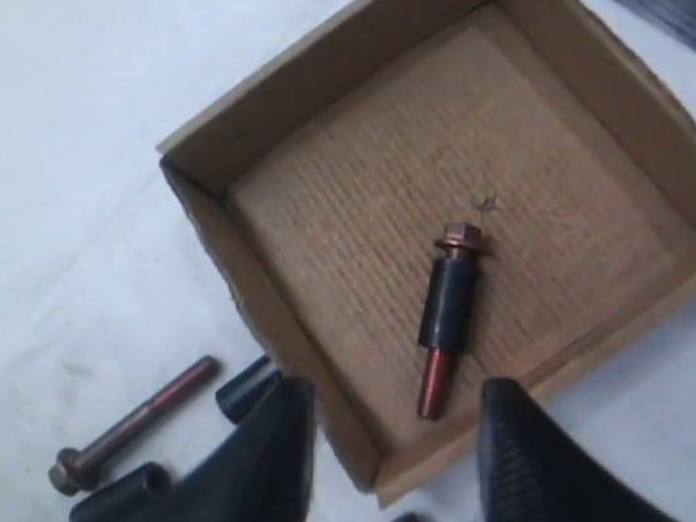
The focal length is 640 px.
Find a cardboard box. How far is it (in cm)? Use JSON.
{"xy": [321, 87], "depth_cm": 26.1}
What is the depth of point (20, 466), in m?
0.269
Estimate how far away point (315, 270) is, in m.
0.264
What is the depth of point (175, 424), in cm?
26.2
